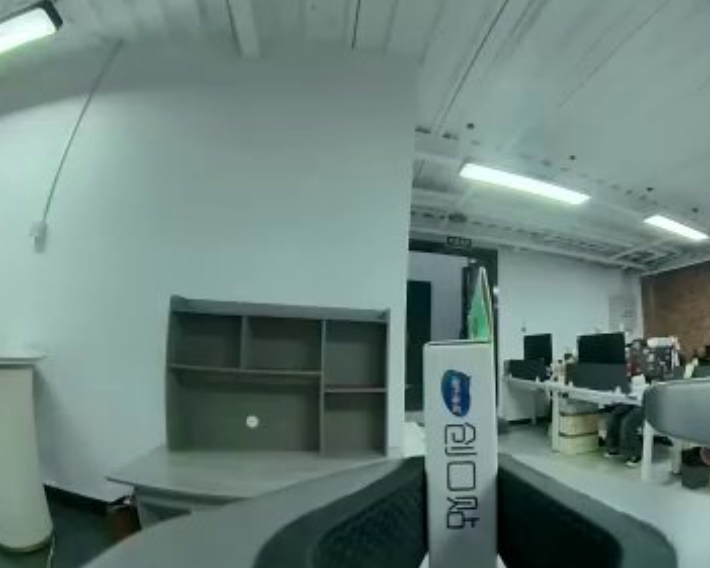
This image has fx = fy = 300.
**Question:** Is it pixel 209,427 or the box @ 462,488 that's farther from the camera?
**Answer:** Pixel 209,427, by depth.

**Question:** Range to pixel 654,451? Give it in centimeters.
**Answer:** That's 178.1cm.

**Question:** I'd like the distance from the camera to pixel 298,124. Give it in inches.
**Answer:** Somewhere near 58.4in.

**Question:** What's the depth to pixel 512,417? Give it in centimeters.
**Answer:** 349.4cm, roughly.

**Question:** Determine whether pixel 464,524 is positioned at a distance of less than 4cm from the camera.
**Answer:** no

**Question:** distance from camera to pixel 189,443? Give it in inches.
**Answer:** Close to 46.6in.

